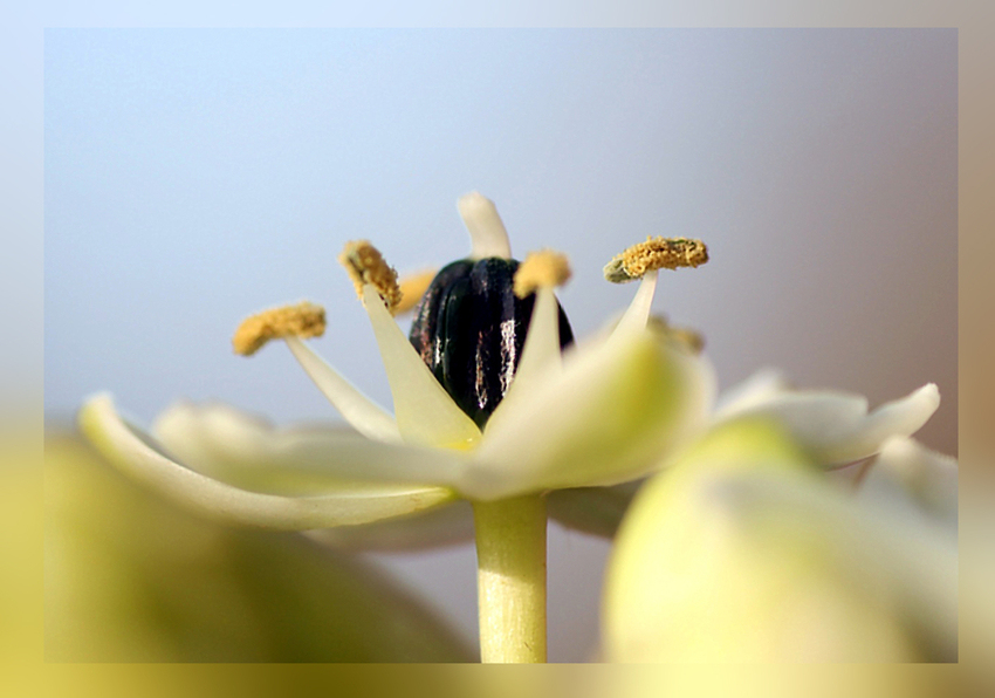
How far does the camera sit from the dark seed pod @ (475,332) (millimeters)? 61
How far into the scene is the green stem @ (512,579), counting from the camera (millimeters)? 56
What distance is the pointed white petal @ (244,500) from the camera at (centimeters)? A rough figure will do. 5
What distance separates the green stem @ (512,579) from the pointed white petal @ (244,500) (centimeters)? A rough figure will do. 1
